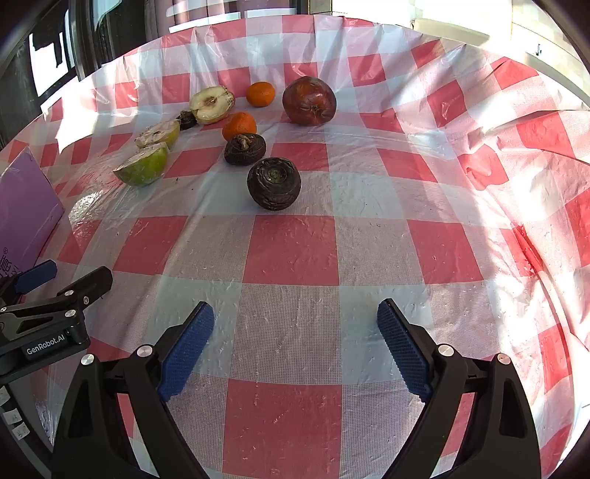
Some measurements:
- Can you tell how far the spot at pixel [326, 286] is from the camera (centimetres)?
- Approx. 13.1 cm
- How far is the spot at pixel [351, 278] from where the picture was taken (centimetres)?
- Approx. 13.4 cm
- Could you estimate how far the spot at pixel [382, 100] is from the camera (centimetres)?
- Approx. 28.0 cm
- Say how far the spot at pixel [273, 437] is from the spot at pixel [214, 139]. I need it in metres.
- Approx. 0.296 m
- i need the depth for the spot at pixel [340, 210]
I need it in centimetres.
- Approx. 16.8 cm
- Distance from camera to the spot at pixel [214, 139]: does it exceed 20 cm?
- Yes
